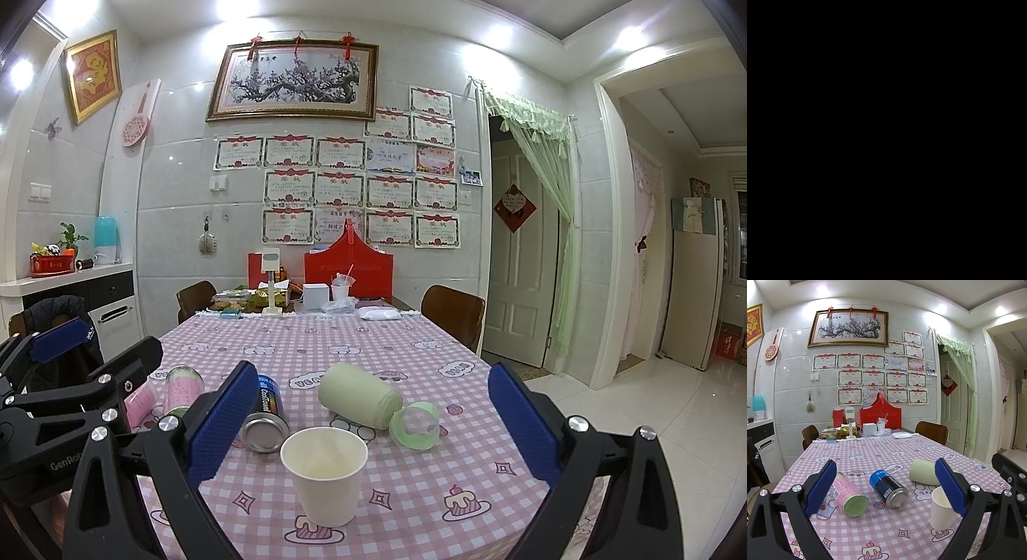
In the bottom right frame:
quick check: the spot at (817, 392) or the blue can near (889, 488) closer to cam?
It looks like the blue can near (889, 488) is nearer.
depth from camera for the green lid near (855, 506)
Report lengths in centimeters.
I'd estimate 25cm.
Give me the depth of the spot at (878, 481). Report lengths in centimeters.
The depth is 32cm.
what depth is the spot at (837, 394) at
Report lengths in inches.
It's 54in away.
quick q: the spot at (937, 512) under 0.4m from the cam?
Yes.
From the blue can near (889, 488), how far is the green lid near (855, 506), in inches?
roughly 4in
